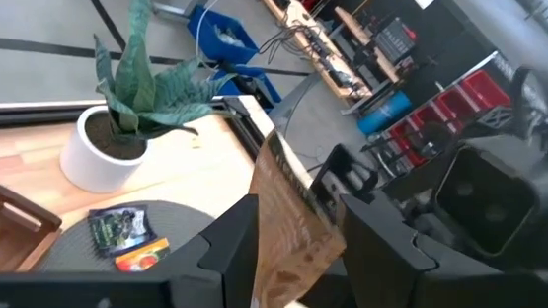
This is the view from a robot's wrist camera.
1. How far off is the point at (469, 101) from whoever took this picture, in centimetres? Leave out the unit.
367.0
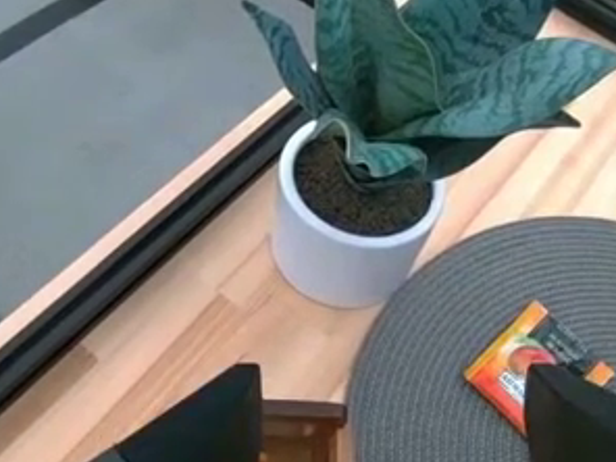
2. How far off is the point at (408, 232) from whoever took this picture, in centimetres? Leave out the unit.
37.0
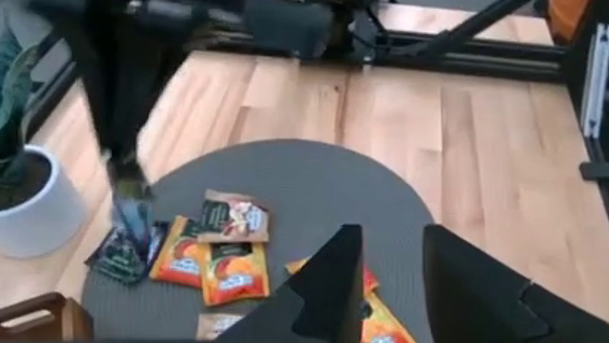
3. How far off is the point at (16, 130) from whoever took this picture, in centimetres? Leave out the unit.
43.2
